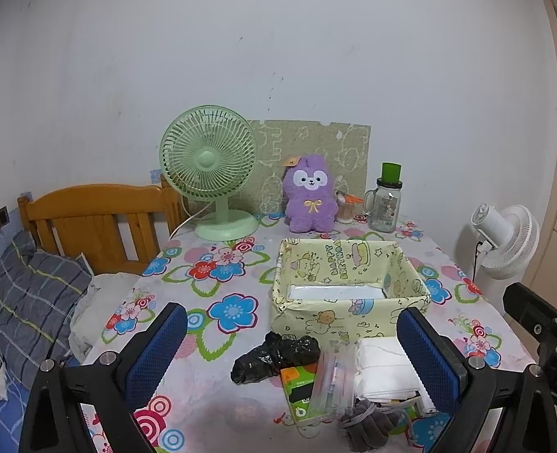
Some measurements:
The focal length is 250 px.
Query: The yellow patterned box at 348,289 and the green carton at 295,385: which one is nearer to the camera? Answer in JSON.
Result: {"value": "green carton"}
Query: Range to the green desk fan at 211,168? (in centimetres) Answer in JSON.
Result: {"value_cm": 50.8}
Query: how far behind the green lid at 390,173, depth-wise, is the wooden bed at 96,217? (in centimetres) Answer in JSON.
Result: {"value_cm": 15.7}
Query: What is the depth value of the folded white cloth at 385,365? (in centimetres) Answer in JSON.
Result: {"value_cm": 23.4}
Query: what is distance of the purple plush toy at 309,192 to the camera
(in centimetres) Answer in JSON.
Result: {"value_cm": 65.0}
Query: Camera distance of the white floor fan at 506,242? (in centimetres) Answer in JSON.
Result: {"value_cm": 60.1}
